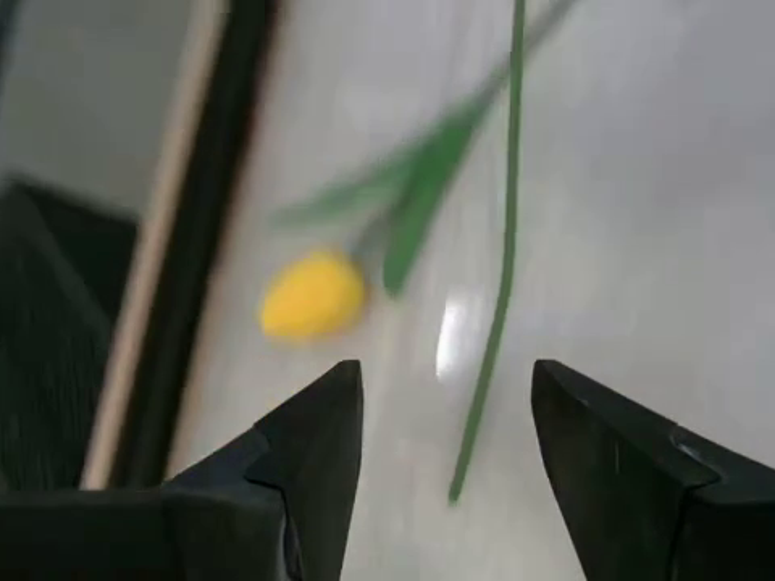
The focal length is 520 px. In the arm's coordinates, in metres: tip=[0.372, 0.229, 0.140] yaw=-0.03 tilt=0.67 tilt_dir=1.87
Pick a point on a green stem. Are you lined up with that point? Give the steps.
Green stem: at (475, 417)
Spot straight below the gripper: (497, 417)
Offset right in the image ~ -0.010 m
Offset up in the image ~ 0.000 m
Image right, in the arm's axes = (cos(yaw), sin(yaw)) = (cos(-0.03), sin(-0.03)) = (1.000, -0.030)
Image up, in the arm's axes = (-sin(yaw), cos(yaw)) = (0.030, 1.000)
Move = offset right * image right + offset up * image up = -0.010 * (1.000, -0.030) + 0.000 * (0.030, 1.000) = (-0.010, 0.000) m
Goal = tip + move = (0.372, 0.229) + (-0.010, 0.000) = (0.362, 0.229) m
Distance to move = sqrt((-0.010)**2 + 0.000**2) = 0.010 m
Lined up (within 0.02 m)? 0.010 < 0.02, so yes
